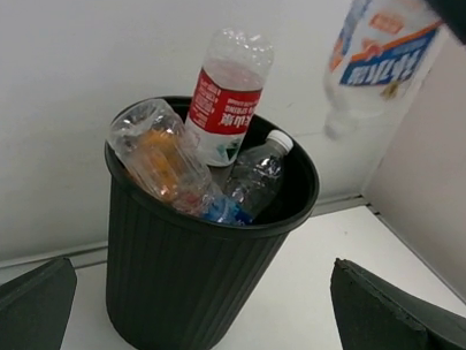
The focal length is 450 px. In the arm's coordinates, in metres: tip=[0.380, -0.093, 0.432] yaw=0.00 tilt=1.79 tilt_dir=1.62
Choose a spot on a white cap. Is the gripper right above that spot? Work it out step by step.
White cap: at (279, 137)
Spot straight below the gripper: below the picture
Offset right in the picture ≈ 0.114 m
Offset up in the picture ≈ 0.374 m
Picture right, in the arm's axes = (cos(yaw), sin(yaw)) = (cos(0.00), sin(0.00)) = (1.000, 0.000)
Picture up, in the arm's axes = (-sin(yaw), cos(yaw)) = (0.000, 1.000)
Move = offset right * picture right + offset up * picture up = 0.114 * (1.000, 0.000) + 0.374 * (0.000, 1.000) = (0.114, 0.374) m
Target = tip + move = (0.380, -0.093) + (0.114, 0.374) = (0.494, 0.281) m
Distance to move = sqrt(0.114^2 + 0.374^2) = 0.391 m
Lined up (within 0.02 m)? 0.391 >= 0.02, so no
